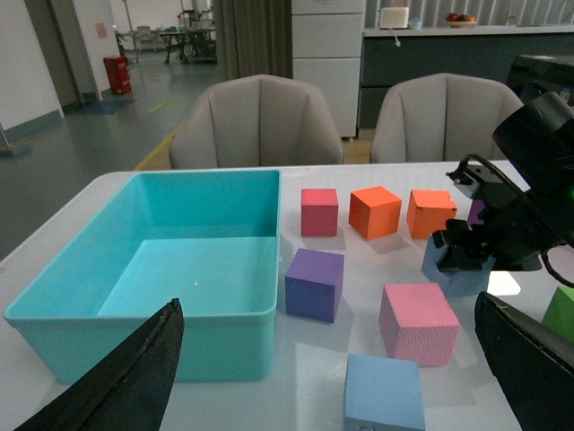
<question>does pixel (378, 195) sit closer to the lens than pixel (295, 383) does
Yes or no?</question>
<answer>No</answer>
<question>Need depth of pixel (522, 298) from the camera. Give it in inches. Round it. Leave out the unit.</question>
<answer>18</answer>
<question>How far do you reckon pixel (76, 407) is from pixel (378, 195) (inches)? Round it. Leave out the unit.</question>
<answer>21</answer>
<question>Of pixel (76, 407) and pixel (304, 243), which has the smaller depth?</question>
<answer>pixel (76, 407)</answer>
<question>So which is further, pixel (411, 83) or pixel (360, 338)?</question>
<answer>pixel (411, 83)</answer>
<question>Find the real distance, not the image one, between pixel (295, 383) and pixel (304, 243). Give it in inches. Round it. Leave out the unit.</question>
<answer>10</answer>
